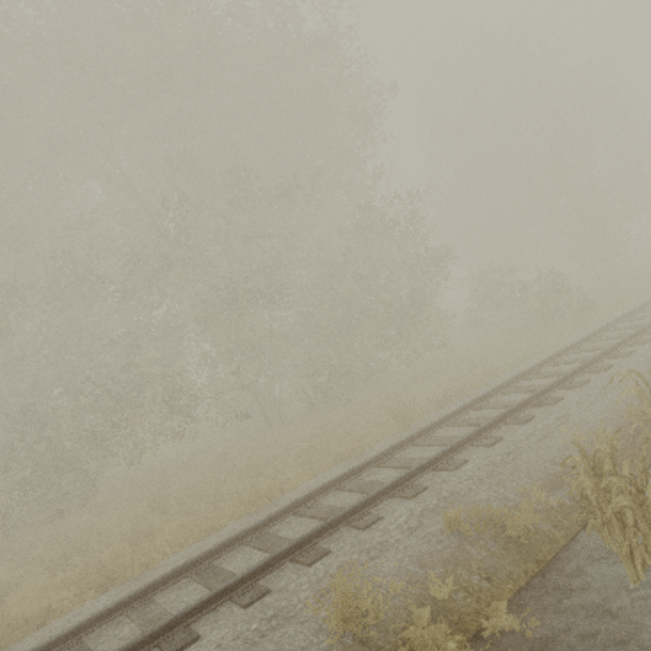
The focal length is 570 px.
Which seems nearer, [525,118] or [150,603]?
[150,603]

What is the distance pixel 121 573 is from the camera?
10012 millimetres

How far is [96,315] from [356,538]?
14239 mm

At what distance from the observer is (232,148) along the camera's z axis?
1927 cm

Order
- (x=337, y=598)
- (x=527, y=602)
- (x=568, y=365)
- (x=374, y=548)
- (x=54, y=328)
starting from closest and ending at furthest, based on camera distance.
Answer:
(x=337, y=598) → (x=527, y=602) → (x=374, y=548) → (x=568, y=365) → (x=54, y=328)

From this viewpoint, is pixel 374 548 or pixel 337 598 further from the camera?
pixel 374 548

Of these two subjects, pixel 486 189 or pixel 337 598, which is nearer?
pixel 337 598

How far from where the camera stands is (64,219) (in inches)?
868

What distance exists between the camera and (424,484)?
8.90 metres

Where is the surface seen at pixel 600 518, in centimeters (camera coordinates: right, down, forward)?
(338, 238, 668)

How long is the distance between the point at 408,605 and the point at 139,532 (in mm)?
8573

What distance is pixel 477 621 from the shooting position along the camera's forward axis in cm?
606

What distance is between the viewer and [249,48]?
779 inches

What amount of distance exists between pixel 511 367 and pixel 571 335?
4.32m

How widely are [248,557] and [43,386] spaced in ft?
54.0

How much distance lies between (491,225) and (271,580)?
32.5 meters

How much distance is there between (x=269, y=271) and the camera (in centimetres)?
1970

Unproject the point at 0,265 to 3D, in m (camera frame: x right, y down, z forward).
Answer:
(-11.66, -2.04, 21.28)

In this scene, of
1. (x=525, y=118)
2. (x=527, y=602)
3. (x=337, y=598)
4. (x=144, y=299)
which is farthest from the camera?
(x=525, y=118)

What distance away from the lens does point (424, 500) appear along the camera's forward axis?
27.2ft
